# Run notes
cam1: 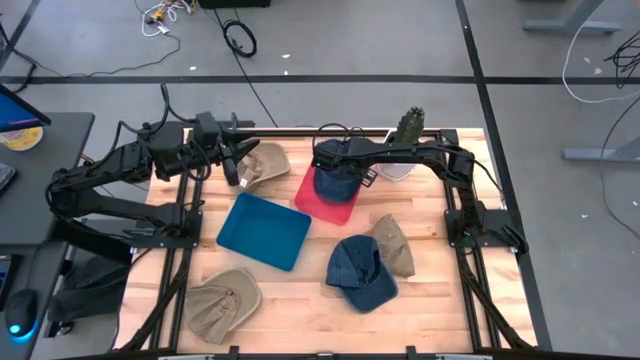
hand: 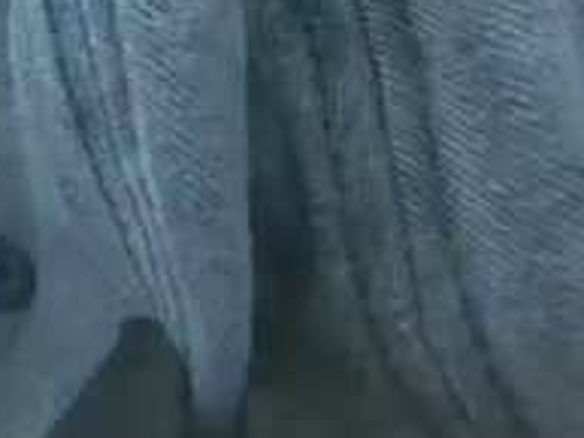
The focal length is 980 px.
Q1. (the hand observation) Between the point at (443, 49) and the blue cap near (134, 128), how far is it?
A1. 1.2 inches.

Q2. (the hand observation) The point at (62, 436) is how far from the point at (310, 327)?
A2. 1.5 inches.

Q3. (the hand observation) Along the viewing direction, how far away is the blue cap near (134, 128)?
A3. 3.7 inches.

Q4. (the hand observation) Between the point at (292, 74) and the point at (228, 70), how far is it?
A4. 0.4 inches.

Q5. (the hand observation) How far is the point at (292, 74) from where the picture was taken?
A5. 4.0 inches.

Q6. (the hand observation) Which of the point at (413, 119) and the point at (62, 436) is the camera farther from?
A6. The point at (413, 119).

